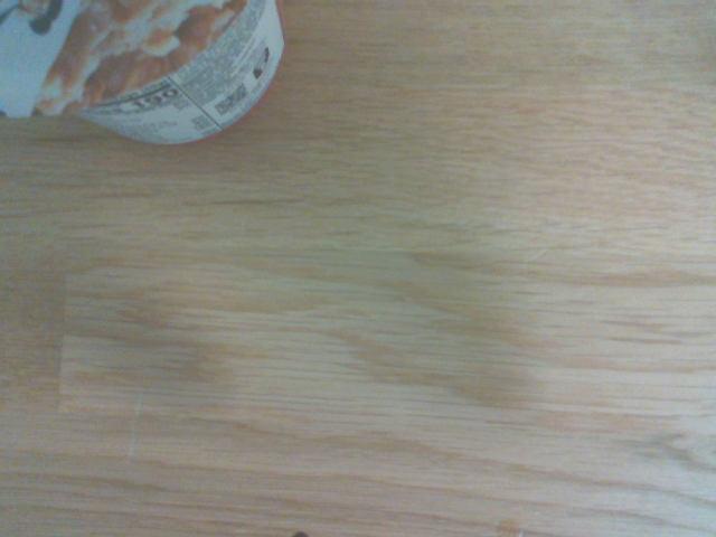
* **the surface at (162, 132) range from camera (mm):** 255
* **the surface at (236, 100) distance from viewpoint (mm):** 253
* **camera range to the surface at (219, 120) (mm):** 261
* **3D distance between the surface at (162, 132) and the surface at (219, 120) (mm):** 22
